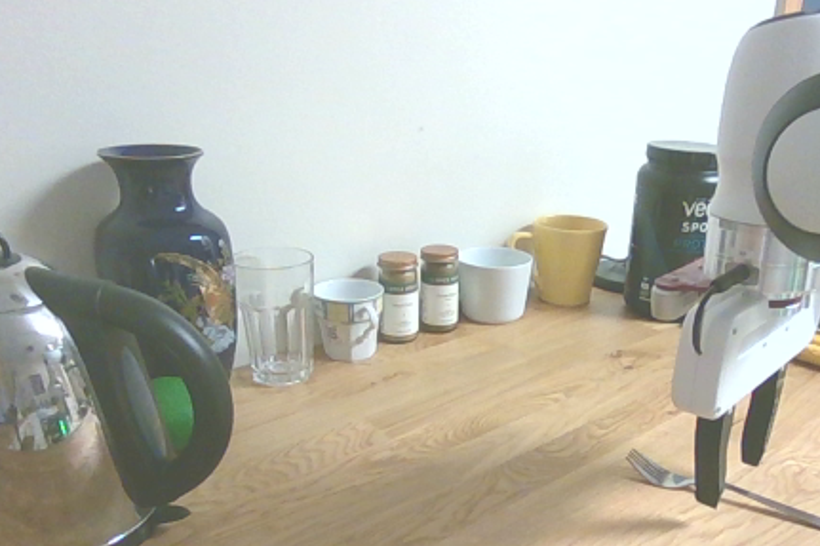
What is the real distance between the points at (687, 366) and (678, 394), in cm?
2.3
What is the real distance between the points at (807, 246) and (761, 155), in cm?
5.6
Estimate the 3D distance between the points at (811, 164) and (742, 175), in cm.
12.8
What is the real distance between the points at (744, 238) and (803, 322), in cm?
13.3
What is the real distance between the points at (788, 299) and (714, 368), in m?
0.09
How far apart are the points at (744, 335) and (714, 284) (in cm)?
5.5
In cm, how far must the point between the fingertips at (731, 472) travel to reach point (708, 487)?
3.9
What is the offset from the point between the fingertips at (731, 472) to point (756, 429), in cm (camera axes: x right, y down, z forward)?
2.3, -3.6, 0.8
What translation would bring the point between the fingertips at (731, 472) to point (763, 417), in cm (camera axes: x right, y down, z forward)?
2.7, -4.7, 0.0
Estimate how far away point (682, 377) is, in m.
0.51
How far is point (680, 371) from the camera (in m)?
0.51
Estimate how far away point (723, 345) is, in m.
0.49
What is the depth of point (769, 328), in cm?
55.2
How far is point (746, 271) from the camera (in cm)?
51.4
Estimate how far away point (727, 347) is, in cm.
49.2
